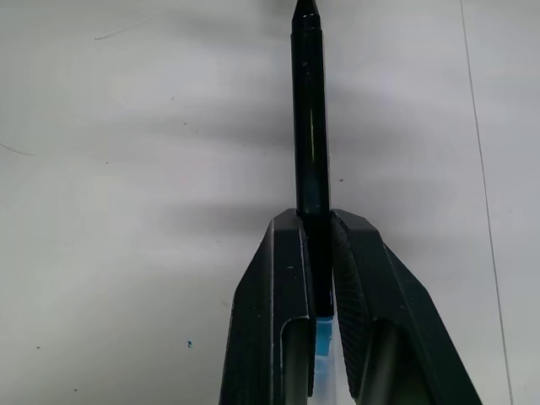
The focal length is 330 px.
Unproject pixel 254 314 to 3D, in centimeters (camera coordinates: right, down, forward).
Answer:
(-0.2, 2.1, 6.2)

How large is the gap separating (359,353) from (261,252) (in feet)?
0.093

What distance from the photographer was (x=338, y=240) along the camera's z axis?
0.272ft

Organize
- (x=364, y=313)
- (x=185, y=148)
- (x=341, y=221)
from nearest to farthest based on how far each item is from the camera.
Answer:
(x=364, y=313) < (x=341, y=221) < (x=185, y=148)

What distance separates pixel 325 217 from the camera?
93 millimetres

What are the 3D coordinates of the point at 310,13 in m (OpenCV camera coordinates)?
(0.013, -0.055, 0.097)

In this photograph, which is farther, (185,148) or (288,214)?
(185,148)

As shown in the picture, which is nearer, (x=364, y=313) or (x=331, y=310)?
(x=364, y=313)

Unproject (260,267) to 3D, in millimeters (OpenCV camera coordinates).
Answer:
(-1, 14, 70)

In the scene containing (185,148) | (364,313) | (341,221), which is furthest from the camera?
(185,148)

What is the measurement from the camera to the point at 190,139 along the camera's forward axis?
17.8cm

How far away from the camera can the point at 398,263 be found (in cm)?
7.0

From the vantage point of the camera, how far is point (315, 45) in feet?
0.316

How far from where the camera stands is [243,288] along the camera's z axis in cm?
6.7

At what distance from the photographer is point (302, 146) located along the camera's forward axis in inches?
3.75

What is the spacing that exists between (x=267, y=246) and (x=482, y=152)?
0.649 feet

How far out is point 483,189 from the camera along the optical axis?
0.672ft

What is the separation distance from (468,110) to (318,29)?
0.543 ft

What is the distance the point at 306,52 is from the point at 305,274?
65mm

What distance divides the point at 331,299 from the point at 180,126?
126 millimetres

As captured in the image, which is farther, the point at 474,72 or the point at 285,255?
the point at 474,72

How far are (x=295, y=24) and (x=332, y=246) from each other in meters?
0.066

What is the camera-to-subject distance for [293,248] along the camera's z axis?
7.3 cm
